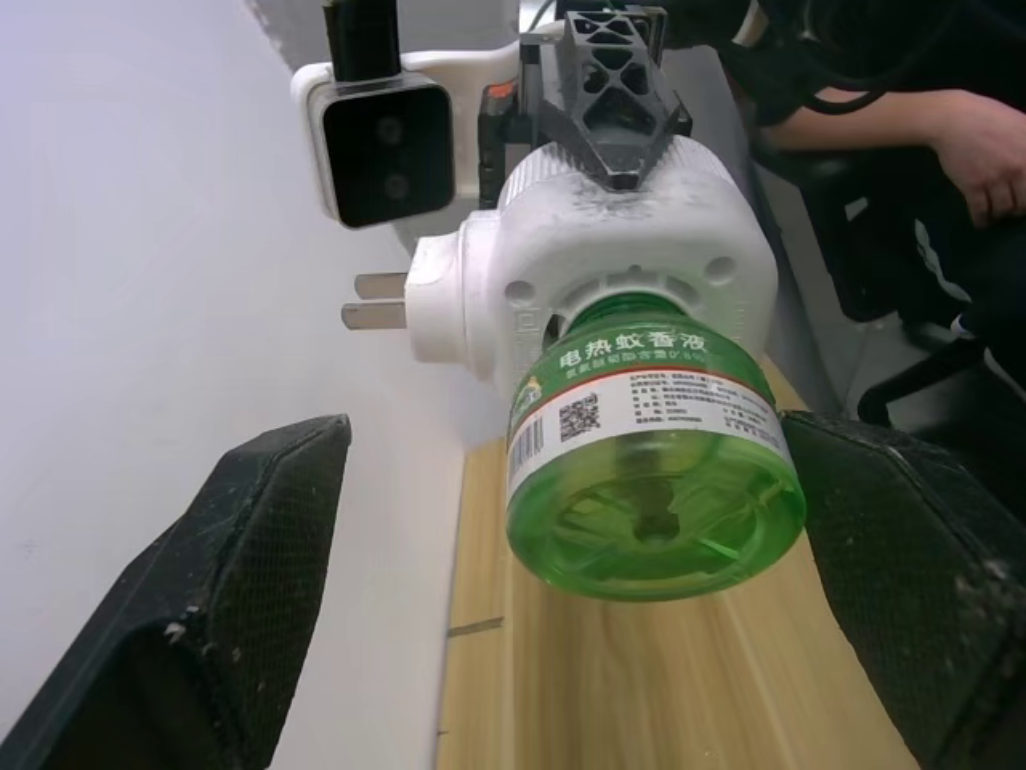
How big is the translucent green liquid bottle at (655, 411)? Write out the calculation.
Real span ≈ 5.3 cm
Endpoints: (655, 297), (655, 599)
Apparent span = 599 - 297 = 302 px
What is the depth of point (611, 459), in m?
0.080
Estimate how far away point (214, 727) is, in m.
0.060
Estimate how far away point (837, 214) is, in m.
0.914
